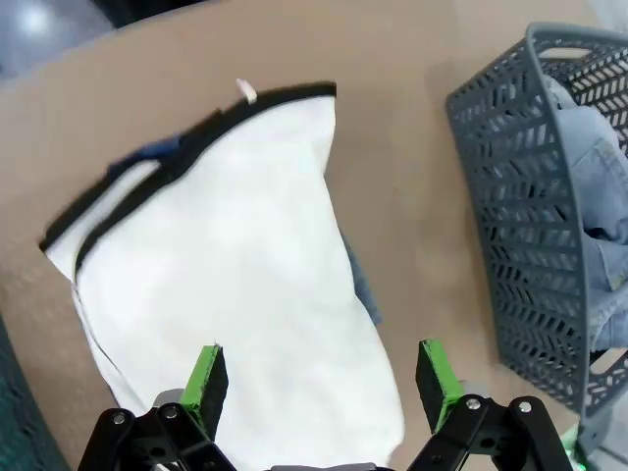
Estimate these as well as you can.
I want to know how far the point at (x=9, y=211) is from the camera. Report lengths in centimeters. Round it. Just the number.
22

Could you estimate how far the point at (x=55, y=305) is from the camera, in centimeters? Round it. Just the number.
23

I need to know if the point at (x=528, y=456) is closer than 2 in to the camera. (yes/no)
no

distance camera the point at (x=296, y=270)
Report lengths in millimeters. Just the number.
201

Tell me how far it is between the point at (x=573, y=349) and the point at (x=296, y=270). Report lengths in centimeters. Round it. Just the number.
21

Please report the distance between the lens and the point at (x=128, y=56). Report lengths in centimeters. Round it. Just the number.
24

